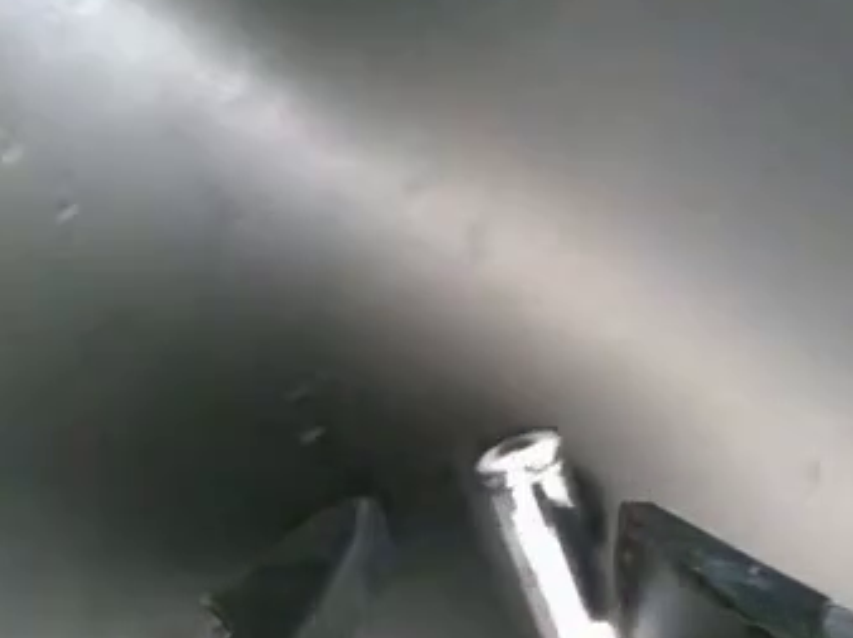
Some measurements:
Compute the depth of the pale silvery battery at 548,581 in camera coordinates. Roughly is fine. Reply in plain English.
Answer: The pale silvery battery at 548,581 sits 4 inches from the camera.
